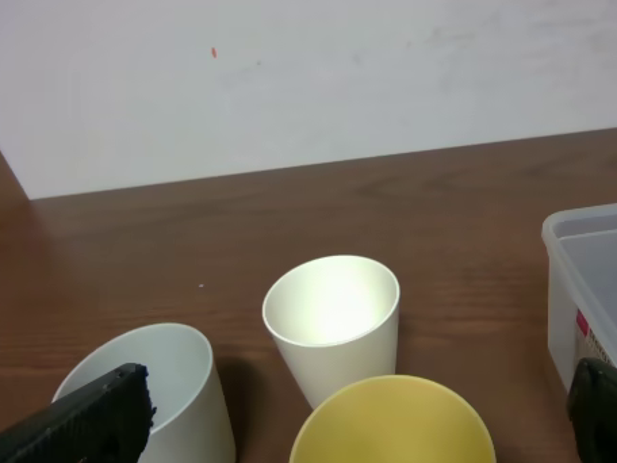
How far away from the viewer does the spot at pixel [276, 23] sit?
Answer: 52.1 cm
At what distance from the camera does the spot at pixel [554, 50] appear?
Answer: 49.0 cm
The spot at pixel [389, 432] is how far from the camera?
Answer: 20.1 cm
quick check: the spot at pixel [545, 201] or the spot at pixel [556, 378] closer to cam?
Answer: The spot at pixel [556, 378]
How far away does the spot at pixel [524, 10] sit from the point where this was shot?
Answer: 47.2 cm
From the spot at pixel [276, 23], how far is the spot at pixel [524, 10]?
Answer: 28.6 cm
